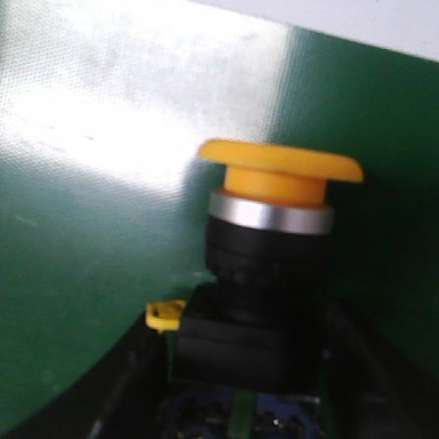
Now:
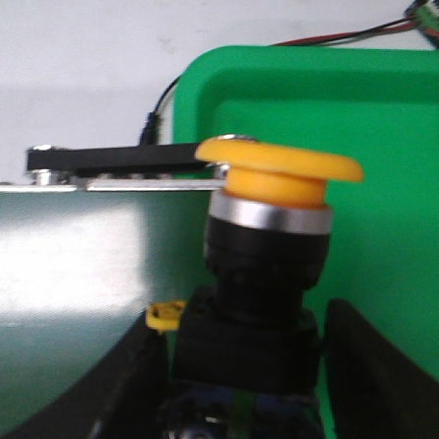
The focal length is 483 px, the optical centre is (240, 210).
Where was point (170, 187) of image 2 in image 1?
out of view
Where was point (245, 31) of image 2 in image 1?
out of view
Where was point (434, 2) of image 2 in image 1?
out of view
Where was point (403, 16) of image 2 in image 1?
out of view
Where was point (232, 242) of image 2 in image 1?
moved
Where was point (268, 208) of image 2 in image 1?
moved
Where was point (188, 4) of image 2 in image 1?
out of view
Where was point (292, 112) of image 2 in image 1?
out of view
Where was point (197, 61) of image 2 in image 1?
out of view
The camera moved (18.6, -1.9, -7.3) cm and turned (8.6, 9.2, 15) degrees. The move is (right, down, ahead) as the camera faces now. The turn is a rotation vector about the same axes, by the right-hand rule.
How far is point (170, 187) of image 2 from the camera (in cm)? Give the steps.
Match in image 1: out of view, so can't triangulate
Estimated depth ≈ 23.0 cm
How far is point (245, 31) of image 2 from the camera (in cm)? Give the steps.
Match in image 1: out of view, so can't triangulate
Estimated depth ≈ 31.9 cm
